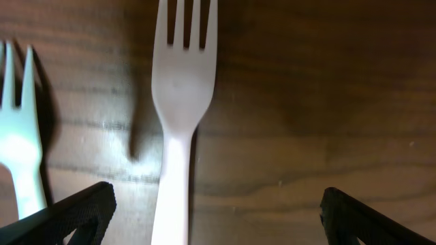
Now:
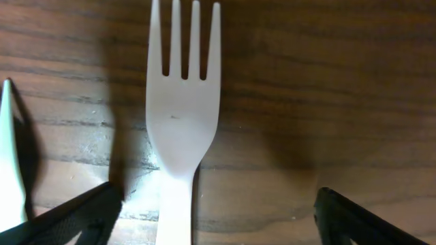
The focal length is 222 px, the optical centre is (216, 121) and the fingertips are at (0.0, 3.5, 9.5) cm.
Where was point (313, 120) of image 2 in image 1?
[298, 90]
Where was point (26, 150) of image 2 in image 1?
[44, 114]
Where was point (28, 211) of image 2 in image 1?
[42, 173]
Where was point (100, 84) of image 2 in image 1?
[113, 55]
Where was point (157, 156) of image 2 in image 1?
[160, 120]
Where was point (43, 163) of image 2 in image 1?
[58, 127]
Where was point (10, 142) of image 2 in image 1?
[31, 107]
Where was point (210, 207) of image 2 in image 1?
[205, 171]
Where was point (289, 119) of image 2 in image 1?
[276, 89]
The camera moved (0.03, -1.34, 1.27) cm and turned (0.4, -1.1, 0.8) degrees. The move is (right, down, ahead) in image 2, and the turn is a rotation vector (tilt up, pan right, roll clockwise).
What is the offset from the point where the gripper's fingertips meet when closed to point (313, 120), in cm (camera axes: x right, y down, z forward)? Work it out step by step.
In image 1: (298, 90)
Lens distortion: small
Corrected for the turn = (298, 90) rotated by (-0.4, 1.1, -0.8) degrees = (302, 90)
Disparity in y = 90 - 120 = -30 px
Pixels from centre = 90 - 121 = -31 px
Depth = (focal length * move down - pixels from centre * move ahead) / disparity = (222 * (-1.34) - (-31) * 1.27) / (-30) = (-297.48 - (-39.37)) / (-30) = -258.11 / (-30) = 8.6 cm
Right of the camera = (x - centre x) * depth / focal length = (313 - 216) * 8.6 / 222 = 3.8 cm
Down from the camera = (y - centre y) * depth / focal length = (120 - 121) * 8.6 / 222 = 0.0 cm
Offset = (right, down, depth) - fingertips = (3.8, 0.0, 8.6) - (0.0, 3.5, 9.5) = (3.8, -3.5, -0.9) cm
If I closed now, would that point be between the fingertips? no
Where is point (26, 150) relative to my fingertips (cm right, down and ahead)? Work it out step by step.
In image 1: (44, 114)
Lens distortion: small
Corrected for the turn = (44, 114) rotated by (-0.4, 1.1, -0.8) degrees = (51, 118)
Disparity in y = 118 - 150 = -32 px
Pixels from centre = 118 - 121 = -3 px
Depth = (focal length * move down - pixels from centre * move ahead) / disparity = (222 * (-1.34) - (-3) * 1.27) / (-32) = (-297.48 - (-3.81)) / (-32) = -293.67 / (-32) = 9.2 cm
Right of the camera = (x - centre x) * depth / focal length = (26 - 216) * 9.2 / 222 = -7.9 cm
Down from the camera = (y - centre y) * depth / focal length = (150 - 121) * 9.2 / 222 = 1.2 cm
Offset = (right, down, depth) - fingertips = (-7.9, 1.2, 9.2) - (0.0, 3.5, 9.5) = (-7.9, -2.3, -0.3) cm
If I closed now, would that point be between the fingertips? no
